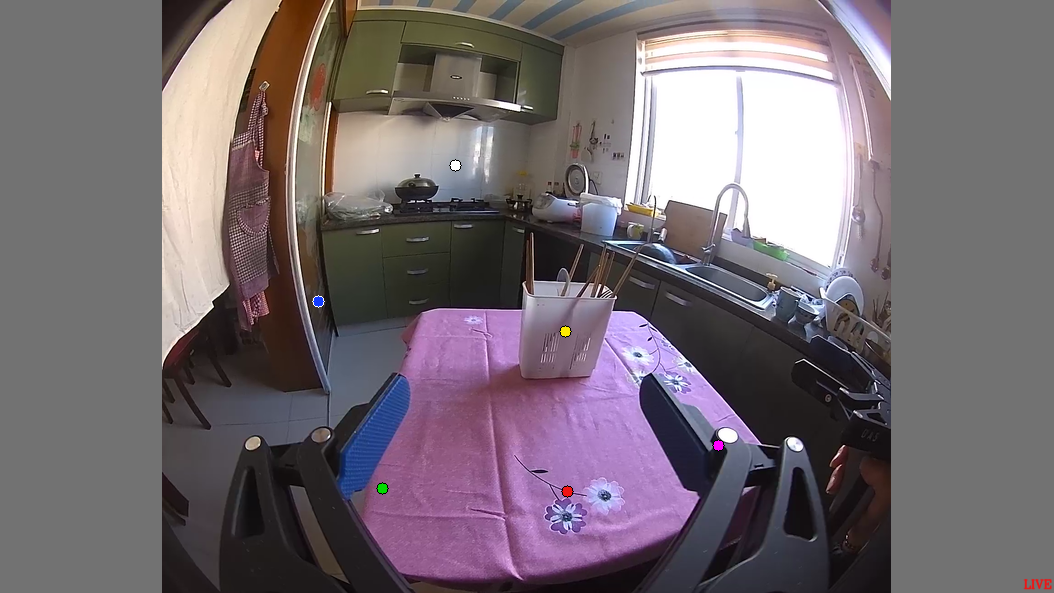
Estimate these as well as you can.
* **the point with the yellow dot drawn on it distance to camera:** 43.1 centimetres
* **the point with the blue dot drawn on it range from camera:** 128.9 centimetres
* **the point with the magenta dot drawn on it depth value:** 6.0 centimetres
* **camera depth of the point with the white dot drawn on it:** 211.6 centimetres
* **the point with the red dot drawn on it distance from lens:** 27.1 centimetres
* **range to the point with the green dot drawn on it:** 23.8 centimetres
